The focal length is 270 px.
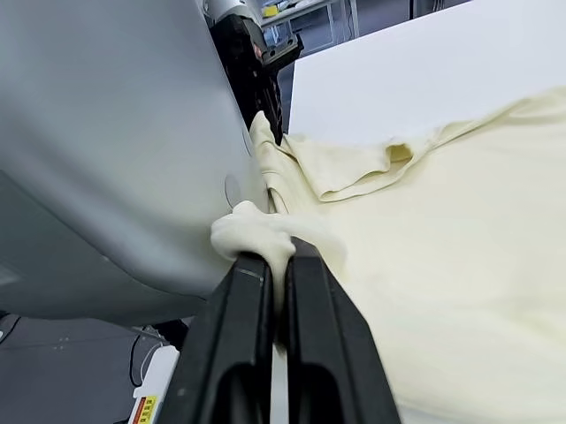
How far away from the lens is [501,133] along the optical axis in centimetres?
28.7

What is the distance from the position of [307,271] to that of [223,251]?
29 mm

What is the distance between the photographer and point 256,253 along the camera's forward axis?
78 mm

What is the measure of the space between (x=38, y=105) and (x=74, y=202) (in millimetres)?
32

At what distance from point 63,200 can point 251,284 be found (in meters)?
0.07

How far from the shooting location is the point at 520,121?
11.28 inches

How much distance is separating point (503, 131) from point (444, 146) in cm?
6.3

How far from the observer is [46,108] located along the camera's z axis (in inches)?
3.42

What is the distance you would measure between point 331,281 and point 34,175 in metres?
0.10

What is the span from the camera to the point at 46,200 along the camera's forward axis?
8.8cm

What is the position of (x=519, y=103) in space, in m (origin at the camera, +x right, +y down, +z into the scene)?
(0.259, -0.135, 0.289)

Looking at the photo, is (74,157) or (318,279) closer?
(318,279)

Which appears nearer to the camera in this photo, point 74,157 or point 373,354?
point 373,354

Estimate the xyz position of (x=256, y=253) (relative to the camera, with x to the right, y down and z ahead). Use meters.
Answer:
(-0.007, 0.007, 0.078)

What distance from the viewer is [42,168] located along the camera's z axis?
86 millimetres

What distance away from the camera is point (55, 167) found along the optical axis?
88 mm

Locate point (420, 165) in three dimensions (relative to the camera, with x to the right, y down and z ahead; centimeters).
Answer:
(14.7, -6.6, 28.5)

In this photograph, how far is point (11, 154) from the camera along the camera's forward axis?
3.21 inches

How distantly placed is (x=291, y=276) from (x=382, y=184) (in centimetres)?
23.7

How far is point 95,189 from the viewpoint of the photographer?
0.10 m
